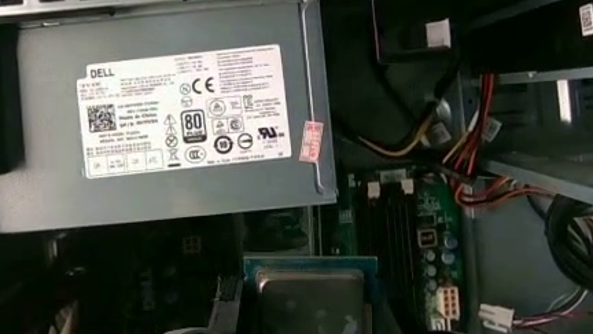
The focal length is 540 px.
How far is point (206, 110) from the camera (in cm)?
20.4
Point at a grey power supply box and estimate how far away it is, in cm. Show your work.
Location: (187, 110)
Endpoints: (22, 127), (327, 98)
Size in the image = sqrt((327 - 22)^2 + (127 - 98)^2) = 306 px
Actual size ≈ 11.5 cm
Depth = focal length * actual size / size in the image = 540 * 11.5 / 306 = 20.3 cm
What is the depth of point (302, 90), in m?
0.205
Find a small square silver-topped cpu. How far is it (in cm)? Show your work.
Location: (309, 331)
Endpoints: (258, 328), (364, 328)
Size in the image = 364 - 258 = 106 px
Actual size ≈ 2.9 cm
Depth = focal length * actual size / size in the image = 540 * 2.9 / 106 = 14.8 cm
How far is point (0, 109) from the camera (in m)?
0.200
